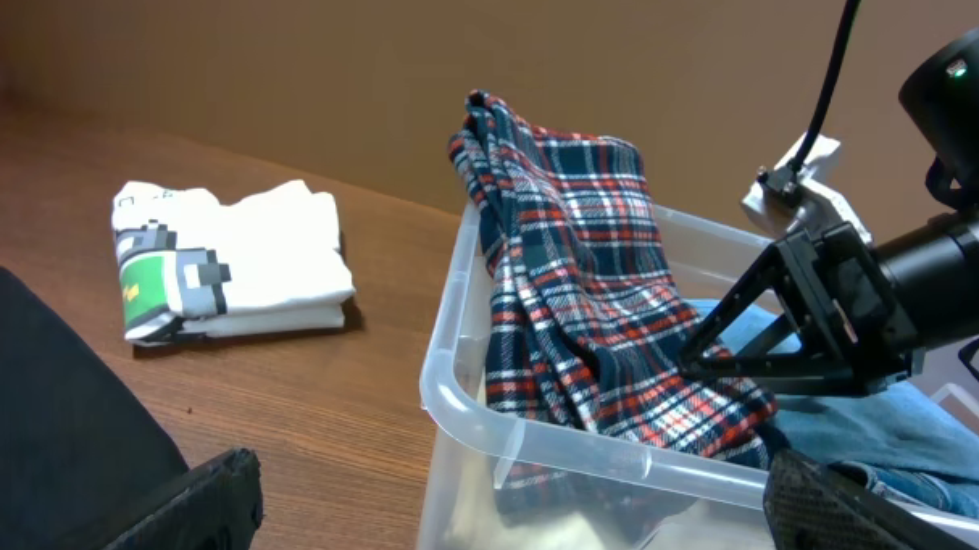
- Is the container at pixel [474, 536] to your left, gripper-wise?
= Yes.
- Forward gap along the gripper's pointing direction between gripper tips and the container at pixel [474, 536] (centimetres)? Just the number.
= 8.8
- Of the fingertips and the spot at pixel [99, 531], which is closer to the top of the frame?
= The fingertips.
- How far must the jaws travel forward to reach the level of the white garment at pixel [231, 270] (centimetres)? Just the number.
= 24.4
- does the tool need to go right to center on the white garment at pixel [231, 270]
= No.
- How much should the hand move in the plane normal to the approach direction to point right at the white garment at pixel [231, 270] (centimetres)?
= 18.8 to the left; 6.7 down
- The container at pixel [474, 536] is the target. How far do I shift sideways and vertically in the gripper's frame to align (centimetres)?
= 1.8 to the left; 12.6 down
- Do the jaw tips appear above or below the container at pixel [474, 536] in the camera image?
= Above.
